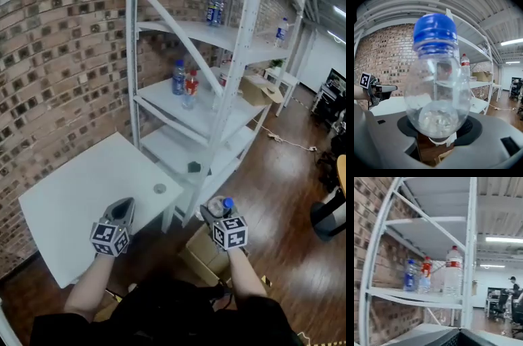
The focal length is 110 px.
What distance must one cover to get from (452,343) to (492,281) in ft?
17.093

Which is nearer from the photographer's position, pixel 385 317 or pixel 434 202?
pixel 385 317

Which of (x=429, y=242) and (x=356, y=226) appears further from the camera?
(x=429, y=242)

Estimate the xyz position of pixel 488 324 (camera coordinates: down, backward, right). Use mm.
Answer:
(1903, -2946, 1463)

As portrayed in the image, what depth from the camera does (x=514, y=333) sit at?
2044 millimetres

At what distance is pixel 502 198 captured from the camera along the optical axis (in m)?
1.884

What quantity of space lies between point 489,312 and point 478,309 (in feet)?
2.618

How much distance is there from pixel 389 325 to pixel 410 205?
884mm

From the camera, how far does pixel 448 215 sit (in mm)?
1237

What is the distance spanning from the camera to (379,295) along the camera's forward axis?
563 mm

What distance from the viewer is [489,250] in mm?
4399

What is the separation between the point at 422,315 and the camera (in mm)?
1394

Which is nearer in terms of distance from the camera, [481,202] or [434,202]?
[434,202]

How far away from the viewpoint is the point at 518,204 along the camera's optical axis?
175.2 cm

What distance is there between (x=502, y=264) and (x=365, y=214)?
4.971 metres

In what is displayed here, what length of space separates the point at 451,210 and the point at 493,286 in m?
4.435

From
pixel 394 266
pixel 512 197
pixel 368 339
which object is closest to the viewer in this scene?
pixel 368 339

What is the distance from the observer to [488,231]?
333.0 cm

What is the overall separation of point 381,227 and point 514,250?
15.015 feet

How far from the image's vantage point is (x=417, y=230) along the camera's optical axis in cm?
76.8

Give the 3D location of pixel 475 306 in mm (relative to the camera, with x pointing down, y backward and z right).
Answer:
(2046, -4756, 1607)

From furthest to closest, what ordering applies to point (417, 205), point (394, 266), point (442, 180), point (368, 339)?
point (417, 205) → point (394, 266) → point (442, 180) → point (368, 339)

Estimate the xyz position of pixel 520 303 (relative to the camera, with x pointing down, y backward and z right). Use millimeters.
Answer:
(995, -2165, 1892)
